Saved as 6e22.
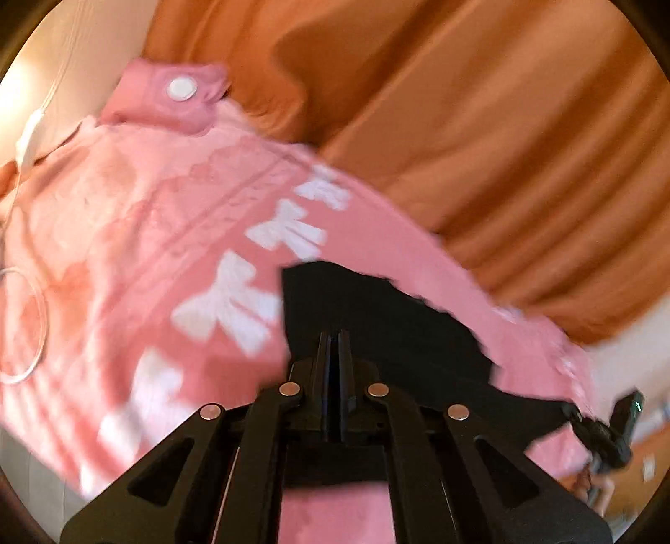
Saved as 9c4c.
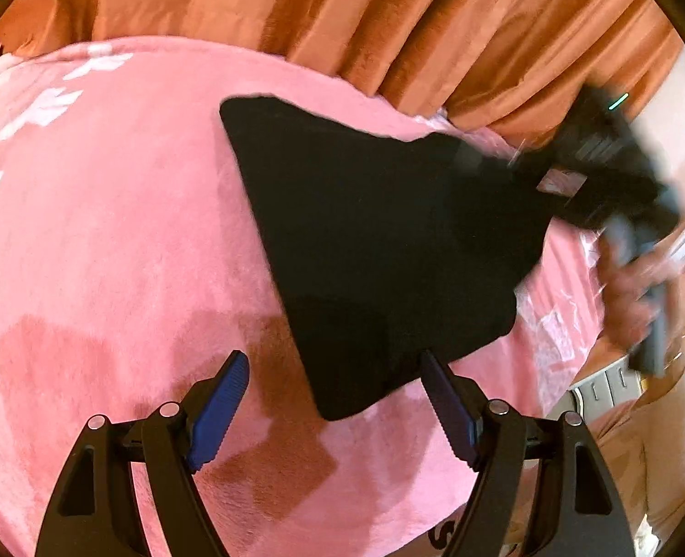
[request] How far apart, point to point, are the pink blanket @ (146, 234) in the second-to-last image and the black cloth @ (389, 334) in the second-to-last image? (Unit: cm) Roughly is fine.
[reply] 35
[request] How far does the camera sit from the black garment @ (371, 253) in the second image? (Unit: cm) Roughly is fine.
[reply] 18
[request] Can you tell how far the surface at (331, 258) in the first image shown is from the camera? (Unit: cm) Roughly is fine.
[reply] 39
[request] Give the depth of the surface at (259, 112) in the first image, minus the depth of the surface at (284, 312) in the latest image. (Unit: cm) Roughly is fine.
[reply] 28
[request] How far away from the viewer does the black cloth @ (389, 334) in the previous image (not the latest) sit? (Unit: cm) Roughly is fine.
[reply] 36
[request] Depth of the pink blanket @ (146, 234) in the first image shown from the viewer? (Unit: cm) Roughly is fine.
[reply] 24
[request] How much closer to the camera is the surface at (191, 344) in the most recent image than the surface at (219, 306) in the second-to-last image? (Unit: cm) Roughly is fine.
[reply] 14
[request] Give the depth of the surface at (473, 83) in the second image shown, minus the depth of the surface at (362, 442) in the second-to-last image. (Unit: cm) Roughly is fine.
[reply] 49
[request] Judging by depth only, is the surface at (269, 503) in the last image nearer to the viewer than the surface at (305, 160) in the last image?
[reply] yes
